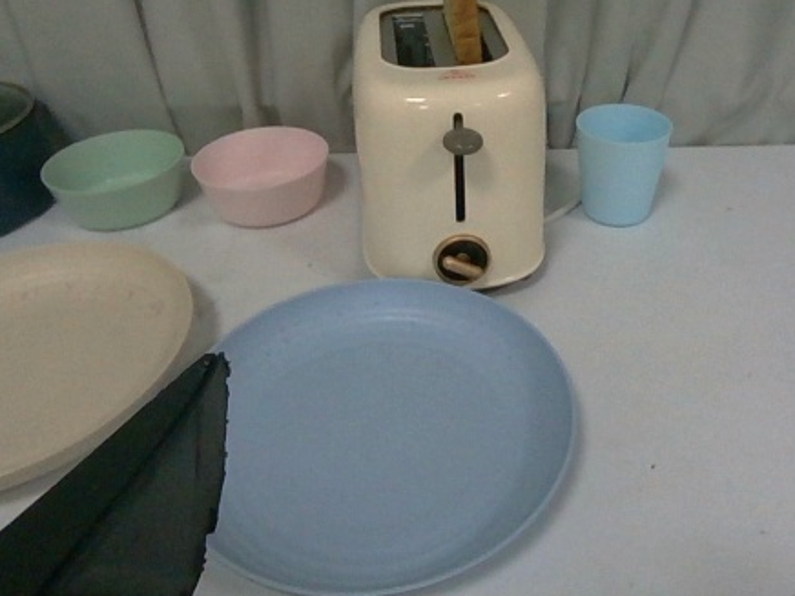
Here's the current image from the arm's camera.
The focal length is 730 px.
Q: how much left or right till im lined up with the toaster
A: Left by 0.1 cm
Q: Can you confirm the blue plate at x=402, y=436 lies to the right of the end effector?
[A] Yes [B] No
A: B
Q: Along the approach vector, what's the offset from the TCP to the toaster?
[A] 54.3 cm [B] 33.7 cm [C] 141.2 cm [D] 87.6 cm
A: B
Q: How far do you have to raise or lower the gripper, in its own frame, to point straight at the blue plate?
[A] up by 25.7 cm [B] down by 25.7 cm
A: B
